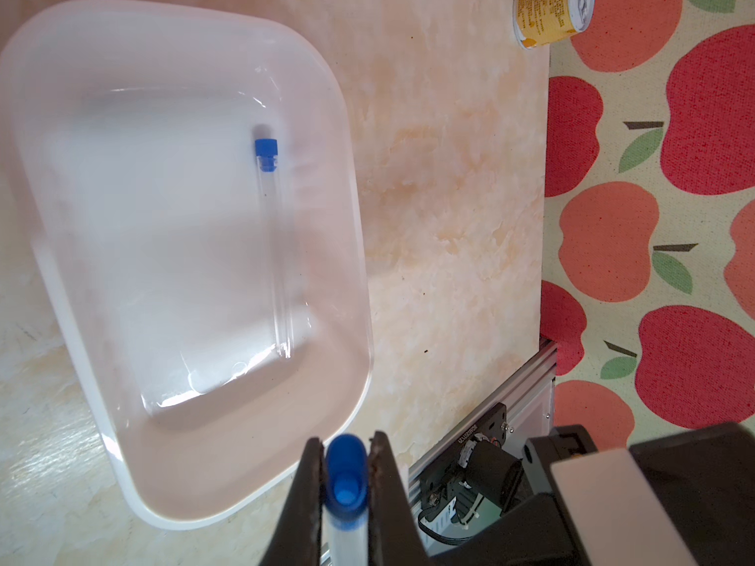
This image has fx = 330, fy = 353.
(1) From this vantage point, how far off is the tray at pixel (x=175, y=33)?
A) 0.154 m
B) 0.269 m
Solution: A) 0.154 m
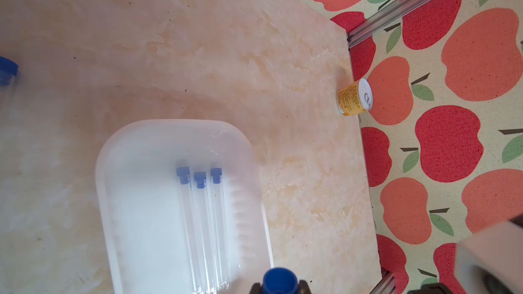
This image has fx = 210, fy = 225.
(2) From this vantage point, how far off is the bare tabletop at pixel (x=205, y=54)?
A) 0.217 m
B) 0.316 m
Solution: B) 0.316 m
